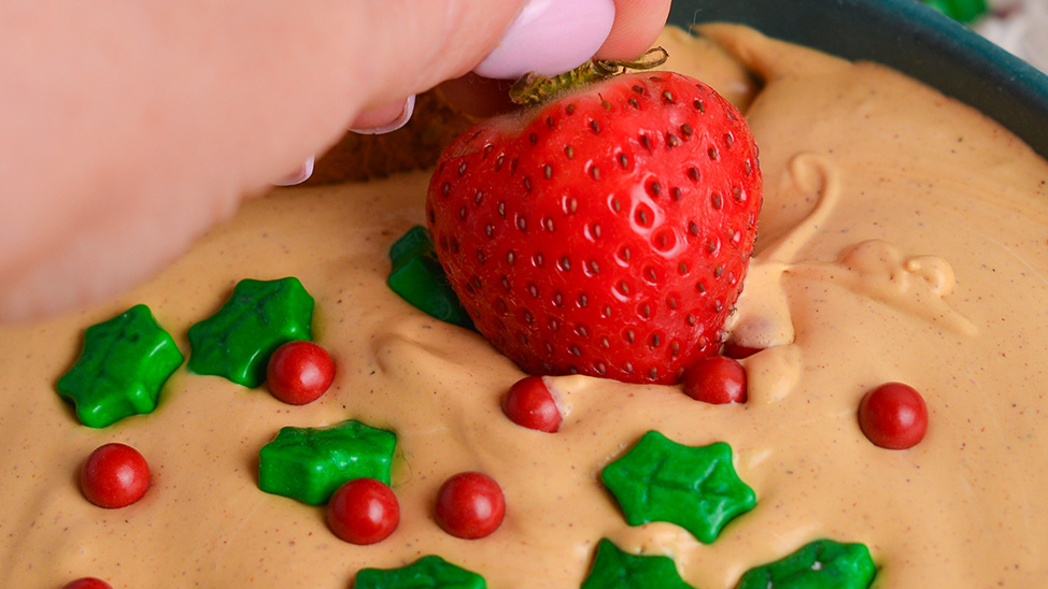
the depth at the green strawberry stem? 7.1 inches
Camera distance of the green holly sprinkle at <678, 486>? 6.7 inches
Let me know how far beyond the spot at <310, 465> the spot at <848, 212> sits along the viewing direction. 1.2 inches
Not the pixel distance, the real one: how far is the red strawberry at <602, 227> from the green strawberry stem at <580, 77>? 0.7 inches
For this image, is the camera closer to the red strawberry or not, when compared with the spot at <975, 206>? yes
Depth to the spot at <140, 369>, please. 7.2 inches
